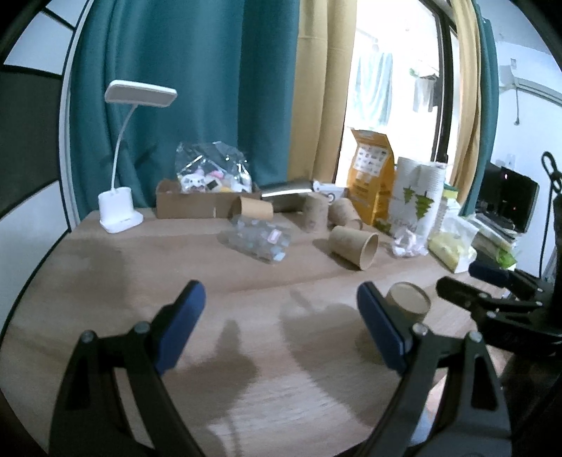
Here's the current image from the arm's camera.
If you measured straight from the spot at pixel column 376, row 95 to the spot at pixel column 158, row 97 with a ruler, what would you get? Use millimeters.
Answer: 1634 millimeters
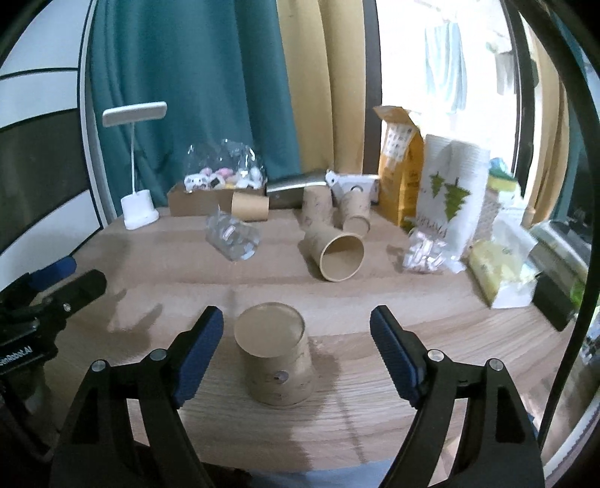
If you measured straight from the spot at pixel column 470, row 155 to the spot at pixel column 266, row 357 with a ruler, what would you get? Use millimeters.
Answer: 381 millimeters
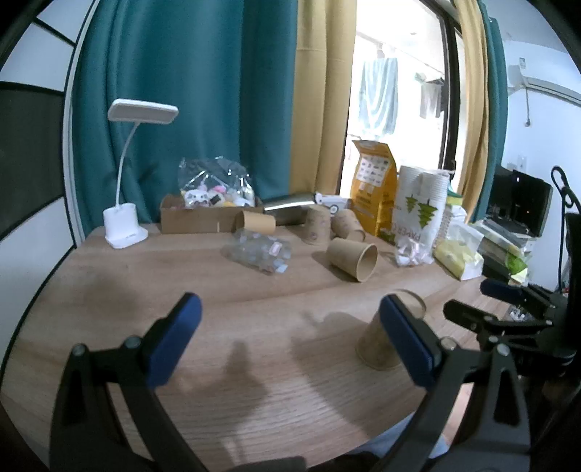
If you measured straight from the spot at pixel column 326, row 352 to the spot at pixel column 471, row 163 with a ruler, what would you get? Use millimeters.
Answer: 1365 millimeters
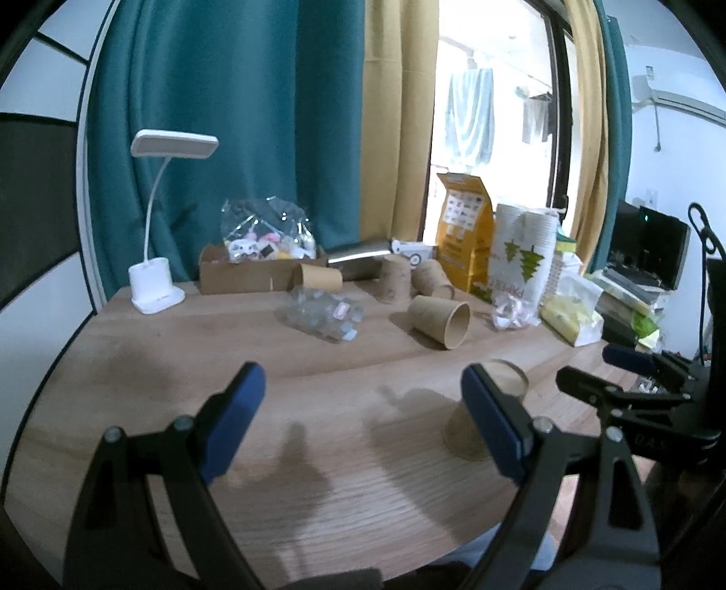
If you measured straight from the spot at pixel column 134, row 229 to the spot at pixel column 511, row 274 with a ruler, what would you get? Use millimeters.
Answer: 772 millimeters
